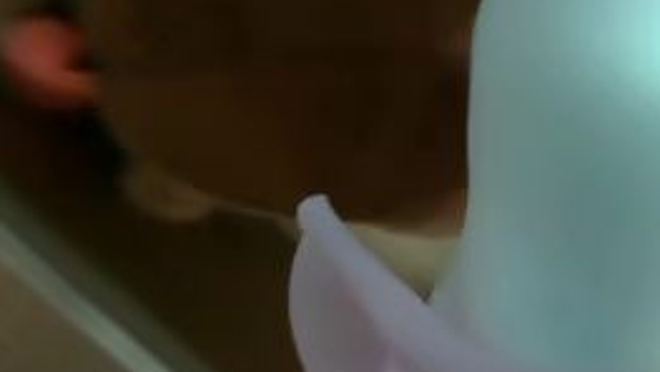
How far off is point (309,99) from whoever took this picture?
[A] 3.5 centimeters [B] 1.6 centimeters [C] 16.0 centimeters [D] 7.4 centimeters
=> C
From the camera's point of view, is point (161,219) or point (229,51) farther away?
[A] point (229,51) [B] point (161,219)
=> B
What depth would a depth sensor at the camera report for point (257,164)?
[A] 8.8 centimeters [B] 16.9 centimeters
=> B
